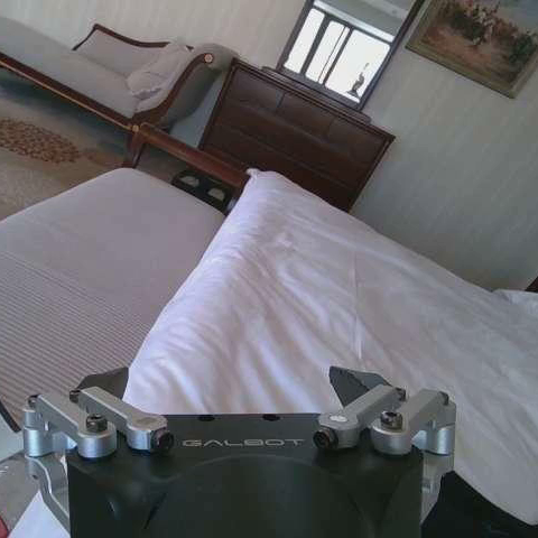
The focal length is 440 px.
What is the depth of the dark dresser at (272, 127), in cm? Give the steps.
Physical span ≈ 112.7 cm
Edges: (218, 101), (370, 174)
Span in the image = √((370 - 218)² + (174 - 101)²) = 169 px
Distance from the camera = focal length × physical span / span in the image = 440 × 112.7 / 169 = 293.4 cm
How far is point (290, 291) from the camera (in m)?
0.913
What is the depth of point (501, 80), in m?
2.951
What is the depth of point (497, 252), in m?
3.376
